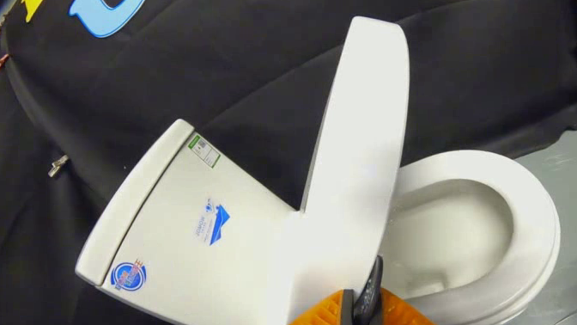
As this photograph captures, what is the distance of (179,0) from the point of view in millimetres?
553

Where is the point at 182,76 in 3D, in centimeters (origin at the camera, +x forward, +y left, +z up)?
(71.1, 31.6, 27.6)

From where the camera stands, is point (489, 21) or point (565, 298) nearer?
point (565, 298)

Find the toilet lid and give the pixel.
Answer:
(357, 145)

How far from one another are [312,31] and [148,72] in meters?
0.49

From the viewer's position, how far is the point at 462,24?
525 millimetres

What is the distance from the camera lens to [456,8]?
1.634 feet

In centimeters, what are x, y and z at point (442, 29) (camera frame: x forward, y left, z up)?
(55.0, -36.6, 40.4)

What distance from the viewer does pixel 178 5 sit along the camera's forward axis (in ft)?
1.85

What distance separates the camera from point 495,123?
69.9 cm

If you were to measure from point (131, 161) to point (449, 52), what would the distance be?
1.13 metres

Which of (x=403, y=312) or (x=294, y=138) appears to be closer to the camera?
(x=403, y=312)

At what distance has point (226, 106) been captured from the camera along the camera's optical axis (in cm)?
77.2

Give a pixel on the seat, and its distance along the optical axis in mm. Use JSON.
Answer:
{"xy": [529, 223], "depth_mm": 247}

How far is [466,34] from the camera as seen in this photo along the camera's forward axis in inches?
21.34

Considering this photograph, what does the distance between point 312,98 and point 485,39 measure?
52.7cm

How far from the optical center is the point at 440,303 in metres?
0.26

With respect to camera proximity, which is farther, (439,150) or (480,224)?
(439,150)

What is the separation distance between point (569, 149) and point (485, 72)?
1.606 feet

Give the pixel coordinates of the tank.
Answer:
(186, 232)
